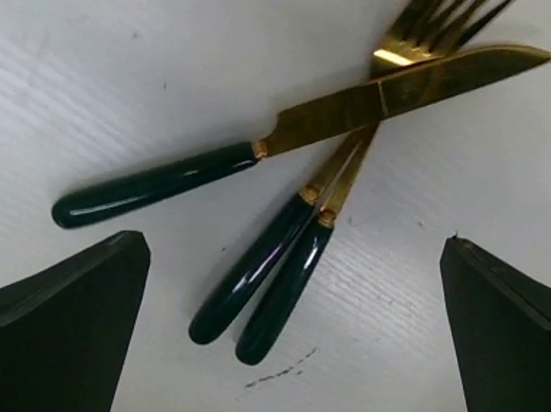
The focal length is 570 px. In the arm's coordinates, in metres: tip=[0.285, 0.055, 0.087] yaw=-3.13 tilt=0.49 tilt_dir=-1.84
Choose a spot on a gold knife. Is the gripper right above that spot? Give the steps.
Gold knife: pixel (328, 114)
Spot straight below the gripper: (270, 152)
Gap right in the picture ≈ 0.021 m
Gap up in the picture ≈ 0.015 m
Picture right, in the arm's axes = (cos(yaw), sin(yaw)) = (cos(-3.13), sin(-3.13)) = (-1.000, -0.012)
Picture up, in the arm's axes = (-sin(yaw), cos(yaw)) = (0.012, -1.000)
Move = gap right × picture right + gap up × picture up = 0.021 × (-1.000, -0.012) + 0.015 × (0.012, -1.000) = (-0.021, -0.015) m
New position = tip + move = (0.285, 0.055) + (-0.021, -0.015) = (0.264, 0.040) m
Distance to move = √((-0.021)² + (-0.015)²) = 0.026 m
Lined up (within 0.02 m)? 0.026 ≥ 0.02, so no
